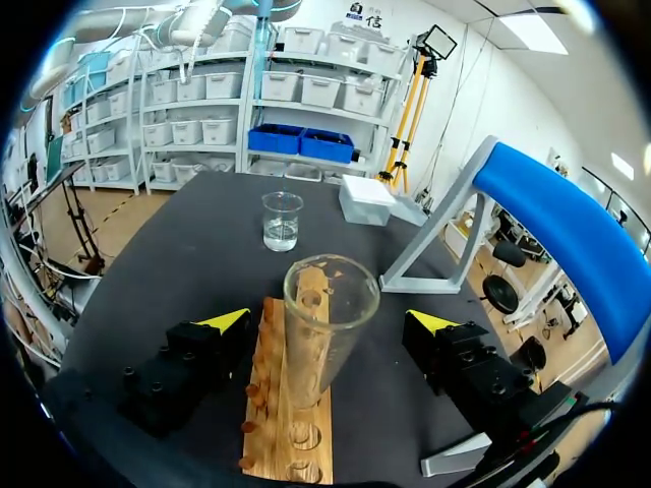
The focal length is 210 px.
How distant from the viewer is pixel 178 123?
4.440 feet

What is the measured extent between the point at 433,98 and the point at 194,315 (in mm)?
2590

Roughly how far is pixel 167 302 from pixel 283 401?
0.733ft

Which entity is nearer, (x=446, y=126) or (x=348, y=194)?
(x=348, y=194)

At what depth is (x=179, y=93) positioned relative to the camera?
1.226 metres

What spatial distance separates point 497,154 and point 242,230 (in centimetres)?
42.3

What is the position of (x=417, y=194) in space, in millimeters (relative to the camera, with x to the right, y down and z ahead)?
(1090, -535, 2479)

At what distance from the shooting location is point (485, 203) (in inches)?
9.37

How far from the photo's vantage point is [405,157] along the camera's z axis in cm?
177.4

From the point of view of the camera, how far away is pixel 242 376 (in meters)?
0.182

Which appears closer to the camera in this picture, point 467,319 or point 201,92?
point 467,319

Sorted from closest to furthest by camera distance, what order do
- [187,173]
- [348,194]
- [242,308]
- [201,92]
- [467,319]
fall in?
[242,308], [467,319], [348,194], [201,92], [187,173]

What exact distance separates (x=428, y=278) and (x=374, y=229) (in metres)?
0.164

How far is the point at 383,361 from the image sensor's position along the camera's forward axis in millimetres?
229

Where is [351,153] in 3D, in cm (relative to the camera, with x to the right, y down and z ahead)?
(16.9, -66.4, 158.7)

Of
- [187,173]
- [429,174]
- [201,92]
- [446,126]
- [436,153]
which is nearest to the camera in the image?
[201,92]

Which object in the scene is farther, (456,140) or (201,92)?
(456,140)

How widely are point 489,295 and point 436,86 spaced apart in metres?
2.109

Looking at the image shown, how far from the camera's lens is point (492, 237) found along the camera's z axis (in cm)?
243.7

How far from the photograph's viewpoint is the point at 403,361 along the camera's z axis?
23.1 centimetres

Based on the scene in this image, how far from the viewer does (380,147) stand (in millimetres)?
2030

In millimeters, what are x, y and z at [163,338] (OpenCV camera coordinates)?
(-205, 123, 182)

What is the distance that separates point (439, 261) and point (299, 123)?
2028 millimetres
